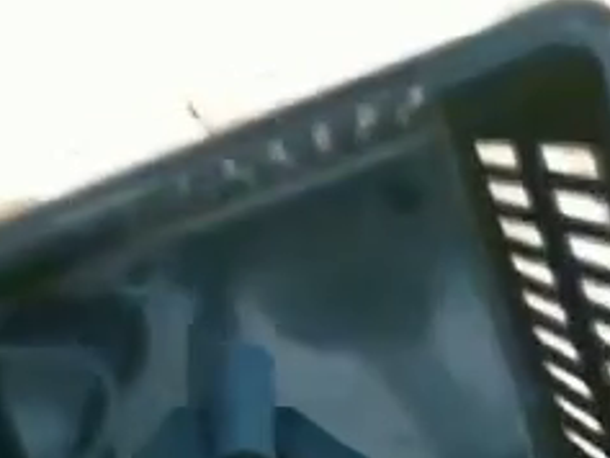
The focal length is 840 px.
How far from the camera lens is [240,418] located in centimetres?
9.4

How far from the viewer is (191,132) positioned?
162 mm

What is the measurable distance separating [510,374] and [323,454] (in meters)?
0.087

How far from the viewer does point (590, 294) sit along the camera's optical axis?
133mm

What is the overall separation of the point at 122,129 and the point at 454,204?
0.065m

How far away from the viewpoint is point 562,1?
0.103 metres

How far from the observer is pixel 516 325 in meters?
0.163

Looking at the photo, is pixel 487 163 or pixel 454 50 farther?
pixel 487 163

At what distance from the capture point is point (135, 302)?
0.165 m

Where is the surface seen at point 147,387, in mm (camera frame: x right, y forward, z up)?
(-33, 169, -33)

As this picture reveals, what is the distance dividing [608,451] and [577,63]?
7.2cm

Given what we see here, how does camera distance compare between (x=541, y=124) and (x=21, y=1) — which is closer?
(x=541, y=124)

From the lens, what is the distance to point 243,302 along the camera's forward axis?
0.543 feet

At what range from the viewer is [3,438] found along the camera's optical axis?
0.170 m

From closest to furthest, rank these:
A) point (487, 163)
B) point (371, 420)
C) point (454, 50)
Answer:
point (454, 50) < point (487, 163) < point (371, 420)

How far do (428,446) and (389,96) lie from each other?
3.59 inches

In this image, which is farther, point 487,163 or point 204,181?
point 487,163

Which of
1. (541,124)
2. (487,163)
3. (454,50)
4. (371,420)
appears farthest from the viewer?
(371,420)

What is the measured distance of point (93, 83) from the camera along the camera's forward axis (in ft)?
0.523

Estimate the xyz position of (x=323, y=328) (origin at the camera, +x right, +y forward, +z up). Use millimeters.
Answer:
(3, 167, -20)

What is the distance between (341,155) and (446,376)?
4.9cm

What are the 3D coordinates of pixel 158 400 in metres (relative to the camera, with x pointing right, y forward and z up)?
(-0.031, 0.170, -0.036)

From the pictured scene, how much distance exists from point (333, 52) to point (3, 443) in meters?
0.106
